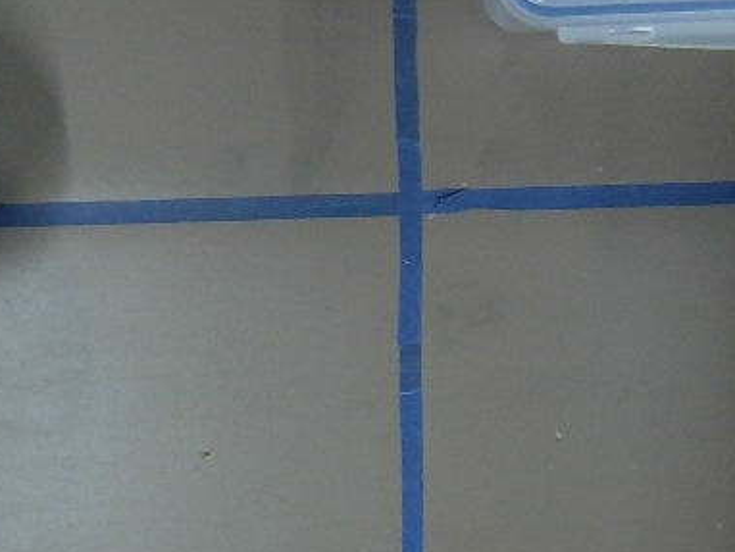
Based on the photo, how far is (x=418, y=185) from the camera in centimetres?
39.1

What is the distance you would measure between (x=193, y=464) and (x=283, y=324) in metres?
0.077

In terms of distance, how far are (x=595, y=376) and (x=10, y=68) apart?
28.3cm

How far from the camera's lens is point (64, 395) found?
393 millimetres

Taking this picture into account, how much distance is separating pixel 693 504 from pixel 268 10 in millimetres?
292

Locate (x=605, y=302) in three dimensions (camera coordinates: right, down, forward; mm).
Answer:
(106, 12, 399)

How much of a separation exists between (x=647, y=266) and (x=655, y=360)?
4.3cm

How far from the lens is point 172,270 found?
38.9 centimetres

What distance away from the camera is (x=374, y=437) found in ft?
1.321

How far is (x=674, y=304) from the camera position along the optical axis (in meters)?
0.400

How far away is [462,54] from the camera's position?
1.264 ft

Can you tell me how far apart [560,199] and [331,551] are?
0.191 m

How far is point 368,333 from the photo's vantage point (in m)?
0.397

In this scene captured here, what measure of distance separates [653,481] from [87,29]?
31.8 cm

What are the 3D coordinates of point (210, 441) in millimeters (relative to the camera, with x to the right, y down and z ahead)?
(-71, 74, 399)

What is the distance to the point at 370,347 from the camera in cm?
39.8

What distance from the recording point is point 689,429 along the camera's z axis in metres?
0.407

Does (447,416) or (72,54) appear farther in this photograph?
(447,416)

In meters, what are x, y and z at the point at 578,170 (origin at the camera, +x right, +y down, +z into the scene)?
(0.091, -0.046, 0.392)

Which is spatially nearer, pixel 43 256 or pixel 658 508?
pixel 43 256
